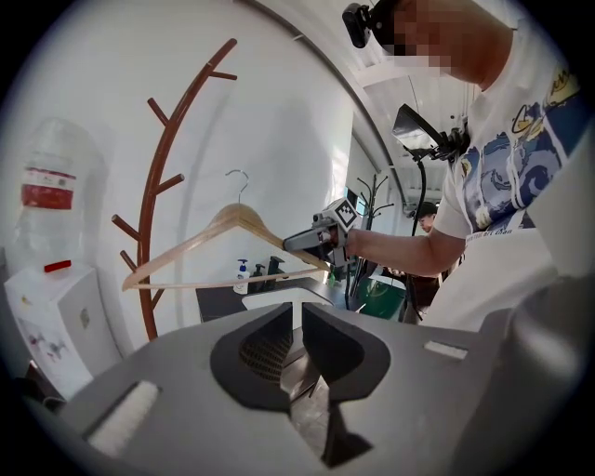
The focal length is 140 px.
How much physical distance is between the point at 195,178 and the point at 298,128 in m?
0.697

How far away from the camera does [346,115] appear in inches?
44.15

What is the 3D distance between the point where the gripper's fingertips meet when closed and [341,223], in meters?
0.227

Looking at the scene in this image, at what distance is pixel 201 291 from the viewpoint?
54.9 cm

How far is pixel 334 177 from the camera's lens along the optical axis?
1.114 m

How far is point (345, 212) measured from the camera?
0.313 meters

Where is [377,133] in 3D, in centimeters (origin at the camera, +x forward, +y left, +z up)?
(159.2, -115.8, 148.3)

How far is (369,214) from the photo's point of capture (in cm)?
115.7

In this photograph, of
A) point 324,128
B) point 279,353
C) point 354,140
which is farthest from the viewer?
point 354,140

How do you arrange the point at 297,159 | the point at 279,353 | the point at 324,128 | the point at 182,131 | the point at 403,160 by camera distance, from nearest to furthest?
the point at 279,353 → the point at 182,131 → the point at 297,159 → the point at 324,128 → the point at 403,160

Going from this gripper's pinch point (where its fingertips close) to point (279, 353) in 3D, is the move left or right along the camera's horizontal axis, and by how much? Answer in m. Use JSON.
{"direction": "left", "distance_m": 0.021}

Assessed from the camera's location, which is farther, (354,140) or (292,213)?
(354,140)

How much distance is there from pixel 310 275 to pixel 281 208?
23.76 inches

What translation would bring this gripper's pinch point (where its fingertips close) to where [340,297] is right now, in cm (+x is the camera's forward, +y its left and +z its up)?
(71.0, -26.4, -33.6)

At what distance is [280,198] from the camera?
798mm

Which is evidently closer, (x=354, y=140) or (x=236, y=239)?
(x=236, y=239)

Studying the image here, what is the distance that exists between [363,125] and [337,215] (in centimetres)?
195.6

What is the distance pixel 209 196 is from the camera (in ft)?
1.809

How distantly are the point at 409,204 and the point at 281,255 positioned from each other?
449.3 cm

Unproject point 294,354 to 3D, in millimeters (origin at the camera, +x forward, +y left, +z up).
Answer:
(363, 10, -372)

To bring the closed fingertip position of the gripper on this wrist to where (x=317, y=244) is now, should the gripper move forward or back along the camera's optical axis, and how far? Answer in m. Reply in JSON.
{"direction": "forward", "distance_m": 0.190}

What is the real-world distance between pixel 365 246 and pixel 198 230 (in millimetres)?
647

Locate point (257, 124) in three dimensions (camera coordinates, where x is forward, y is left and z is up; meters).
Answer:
(0.613, 0.209, 0.594)

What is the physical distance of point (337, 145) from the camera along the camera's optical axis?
1.082 metres

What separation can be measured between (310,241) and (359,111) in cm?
198.6

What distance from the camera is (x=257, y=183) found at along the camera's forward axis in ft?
2.255

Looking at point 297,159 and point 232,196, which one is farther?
point 297,159
